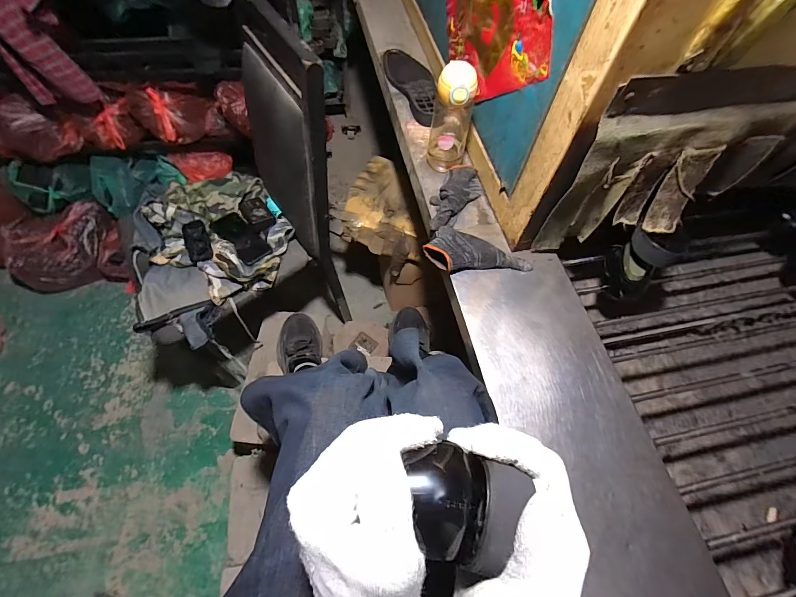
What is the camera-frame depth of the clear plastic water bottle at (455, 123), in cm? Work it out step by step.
Edge pixels: (461, 60), (443, 172)
Actual size parallel to the image plane ≈ 21.2 cm
Apparent size = √((461 − 443)² + (172 − 60)²) = 113 px
Focal length ≈ 360 px
Distance from the camera = focal length × actual size / apparent size = 360 × 21.2 / 113 = 67.5 cm
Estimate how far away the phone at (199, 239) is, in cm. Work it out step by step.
Edge pixels: (190, 221), (204, 261)
Actual size parallel to the image plane ≈ 10.4 cm
Apparent size = √((204 − 190)² + (261 − 221)²) = 42 px
Distance from the camera = focal length × actual size / apparent size = 360 × 10.4 / 42 = 89.1 cm
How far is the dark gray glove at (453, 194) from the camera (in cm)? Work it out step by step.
Edge pixels: (430, 227), (480, 183)
Actual size parallel to the image plane ≈ 12.9 cm
Apparent size = √((480 − 430)² + (227 − 183)²) = 67 px
Distance from the camera = focal length × actual size / apparent size = 360 × 12.9 / 67 = 69.3 cm
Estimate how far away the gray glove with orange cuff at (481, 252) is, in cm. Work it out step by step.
Edge pixels: (436, 230), (531, 270)
Actual size parallel to the image plane ≈ 18.2 cm
Apparent size = √((531 − 436)² + (270 − 230)²) = 103 px
Distance from the camera = focal length × actual size / apparent size = 360 × 18.2 / 103 = 63.6 cm
